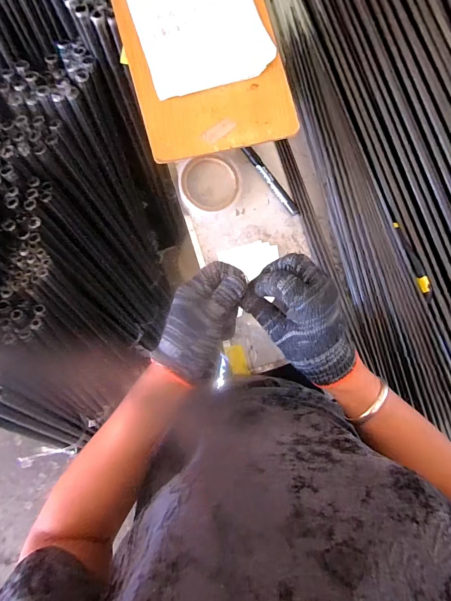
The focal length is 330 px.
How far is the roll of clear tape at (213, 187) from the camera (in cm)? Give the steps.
Opposite edges: (179, 184), (240, 184)
Actual span ≈ 9.6 cm
Apparent span = 240 − 179 = 61 px
Distance from the camera = focal length × actual span / apparent span = 330 × 9.6 / 61 = 51.9 cm
